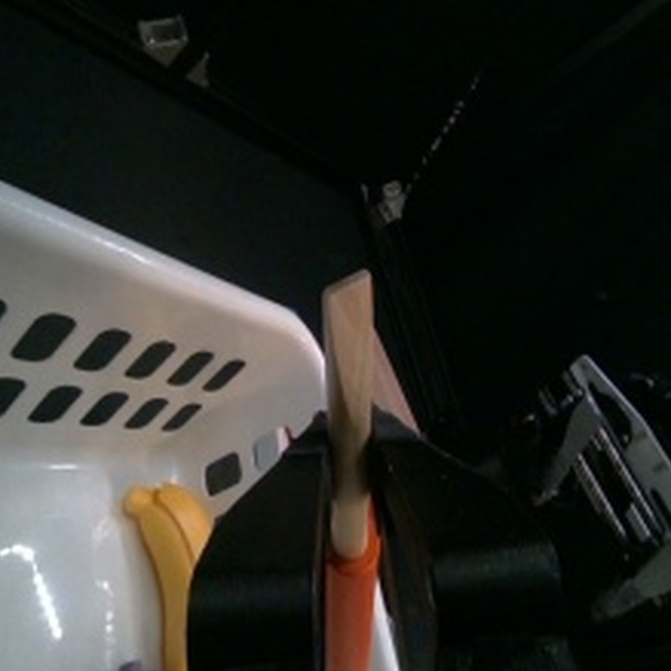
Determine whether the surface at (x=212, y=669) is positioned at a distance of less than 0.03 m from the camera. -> No.
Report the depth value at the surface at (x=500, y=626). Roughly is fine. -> Approximately 0.07 m.
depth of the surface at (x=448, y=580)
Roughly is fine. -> Approximately 0.07 m.
